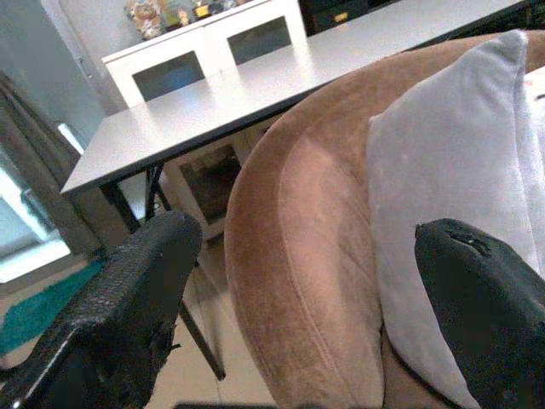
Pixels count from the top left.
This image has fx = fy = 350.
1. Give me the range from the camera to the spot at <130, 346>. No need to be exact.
Approximately 6 cm.
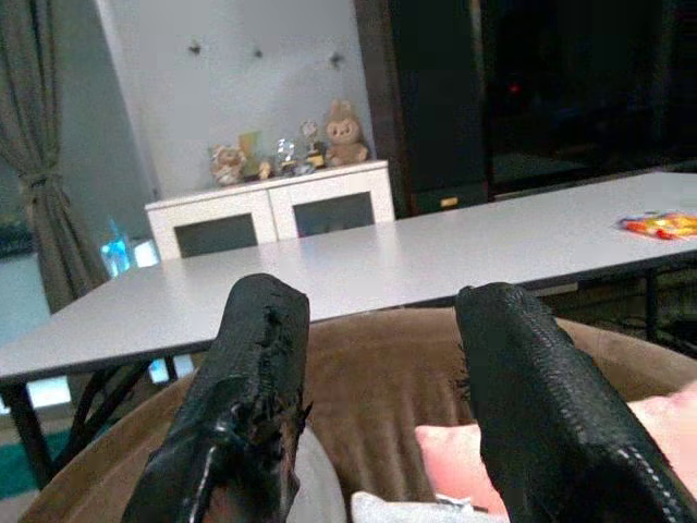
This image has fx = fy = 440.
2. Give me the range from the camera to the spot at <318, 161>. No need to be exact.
Approximately 141 cm.
